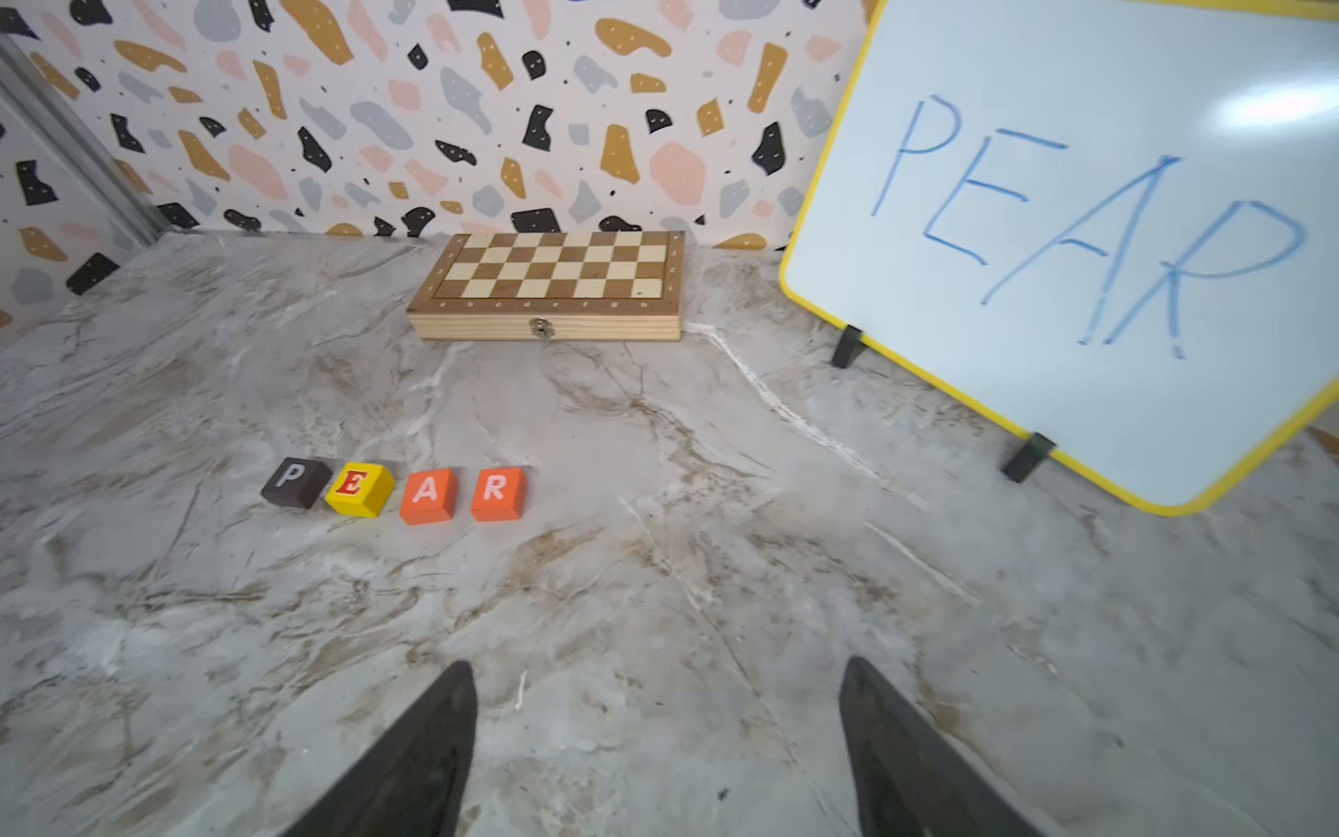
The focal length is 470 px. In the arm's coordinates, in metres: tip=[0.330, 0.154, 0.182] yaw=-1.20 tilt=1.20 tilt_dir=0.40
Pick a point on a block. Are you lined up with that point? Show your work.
Block: at (295, 483)
Going straight down, the gripper lands at: (686, 792)
Gap right in the image ~ -0.264 m
Gap up in the image ~ 0.155 m
Image right, in the arm's axes = (cos(yaw), sin(yaw)) = (cos(-1.20), sin(-1.20)) = (0.362, -0.932)
Image up, in the arm's axes = (-sin(yaw), cos(yaw)) = (0.932, 0.362)
Move = gap right * image right + gap up * image up = -0.264 * (0.362, -0.932) + 0.155 * (0.932, 0.362) = (0.049, 0.302) m
New position = tip + move = (0.330, 0.154) + (0.049, 0.302) = (0.379, 0.456) m
Distance to move = sqrt(0.049**2 + 0.302**2) = 0.306 m
Lined up (within 0.02 m)? 0.306 >= 0.02, so no
